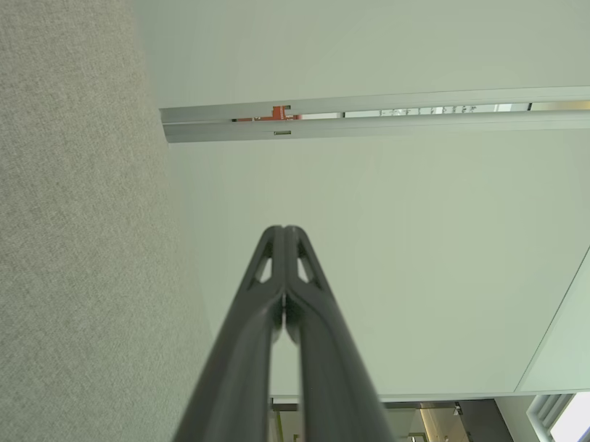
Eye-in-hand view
The distance from the camera to the point at x=503, y=310 is 94.2cm.
Seen from the camera, the point at x=366, y=264 lies further off than the point at x=266, y=72 by about 22.9cm.
The camera sees the point at x=456, y=180 at a depth of 75.4cm.
The estimated distance from the point at x=366, y=264 to the point at x=46, y=194 is 77.5cm.
From the viewpoint of this photo, the point at x=30, y=431 is 17.6cm away.
